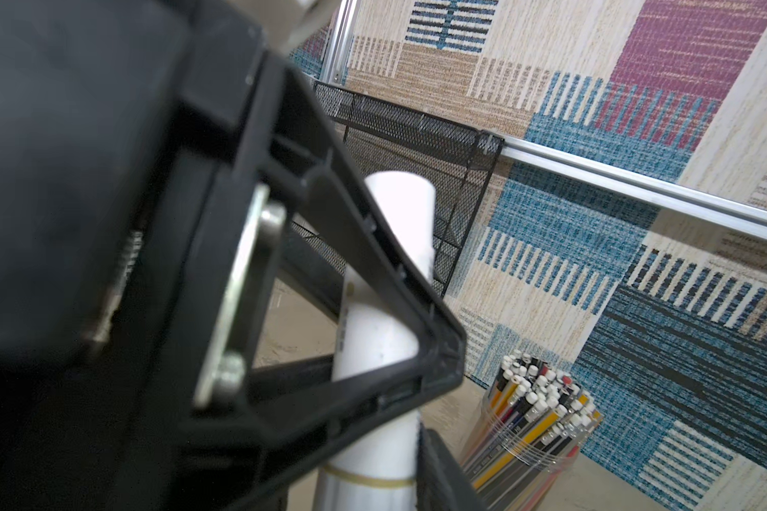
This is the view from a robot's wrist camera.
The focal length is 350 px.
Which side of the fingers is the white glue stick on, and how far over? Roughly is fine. 4 millimeters to the right.
